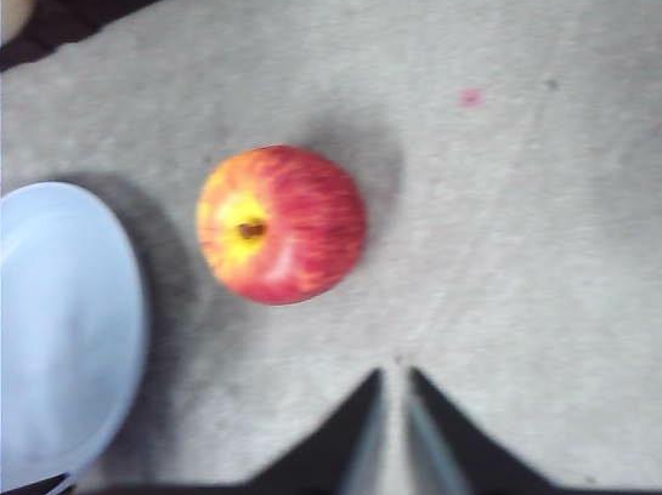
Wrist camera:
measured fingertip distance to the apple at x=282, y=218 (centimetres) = 11.9
